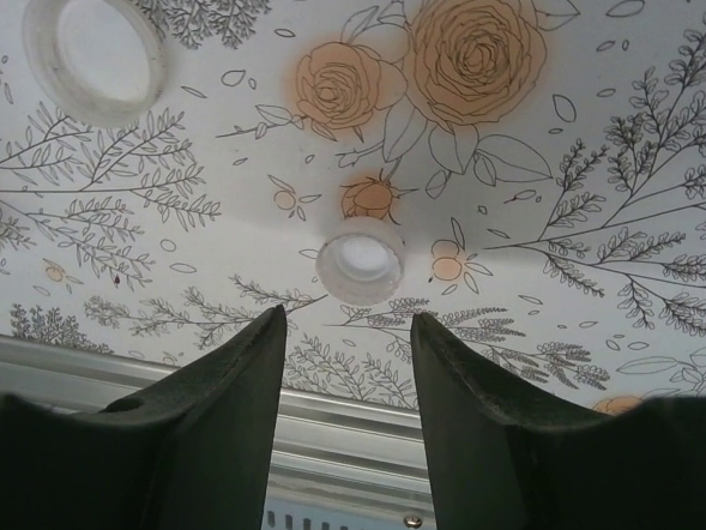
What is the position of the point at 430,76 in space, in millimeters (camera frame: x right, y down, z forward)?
(23, -56, 139)

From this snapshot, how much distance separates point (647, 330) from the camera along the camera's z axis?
0.17 m

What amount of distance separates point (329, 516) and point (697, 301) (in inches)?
8.58

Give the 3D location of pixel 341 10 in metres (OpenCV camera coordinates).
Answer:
(-0.003, -0.073, 0.133)

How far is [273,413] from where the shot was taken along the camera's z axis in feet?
0.42

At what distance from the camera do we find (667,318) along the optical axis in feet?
0.55

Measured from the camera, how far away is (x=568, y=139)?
14.2 cm

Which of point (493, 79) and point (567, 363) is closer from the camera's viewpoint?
point (493, 79)

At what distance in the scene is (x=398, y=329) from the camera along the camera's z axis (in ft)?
0.63

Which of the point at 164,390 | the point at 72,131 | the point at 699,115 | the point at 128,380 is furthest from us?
the point at 128,380

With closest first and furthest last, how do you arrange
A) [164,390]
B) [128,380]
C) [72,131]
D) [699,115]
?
1. [164,390]
2. [699,115]
3. [72,131]
4. [128,380]

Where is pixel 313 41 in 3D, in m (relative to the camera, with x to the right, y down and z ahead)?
(-0.012, -0.067, 0.139)

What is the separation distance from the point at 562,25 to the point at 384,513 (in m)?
0.25

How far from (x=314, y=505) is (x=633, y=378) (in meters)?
0.18

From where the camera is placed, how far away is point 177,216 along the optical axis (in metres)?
0.18

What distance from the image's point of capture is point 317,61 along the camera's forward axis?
0.466 ft

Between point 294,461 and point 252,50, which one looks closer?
point 252,50

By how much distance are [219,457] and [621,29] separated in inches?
5.57

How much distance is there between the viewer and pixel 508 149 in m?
0.15

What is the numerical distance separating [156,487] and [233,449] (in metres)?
0.03

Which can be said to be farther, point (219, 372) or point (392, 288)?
point (392, 288)

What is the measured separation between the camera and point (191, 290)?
0.20 metres

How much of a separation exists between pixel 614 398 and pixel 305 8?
186 mm
